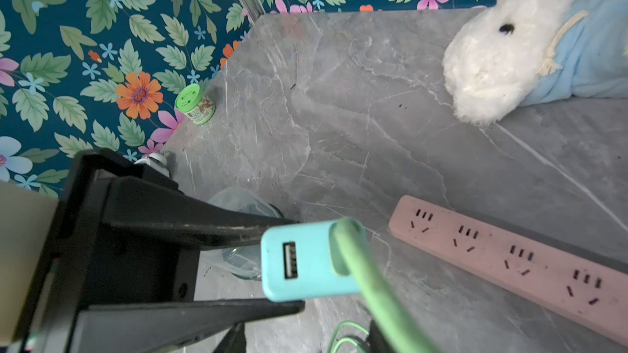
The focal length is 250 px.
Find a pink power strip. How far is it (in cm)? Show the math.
Position in the image: (584, 290)
Endpoints: (511, 291), (535, 241)
Span in pixels = √((535 − 511)² + (291 − 241)²) = 55 px
True span ≈ 4.6 cm
Depth = focal length × true span ÷ span in pixels = 250 × 4.6 ÷ 55 = 20.9 cm
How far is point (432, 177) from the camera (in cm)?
30.3
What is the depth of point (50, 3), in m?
0.434
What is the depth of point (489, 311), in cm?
23.0
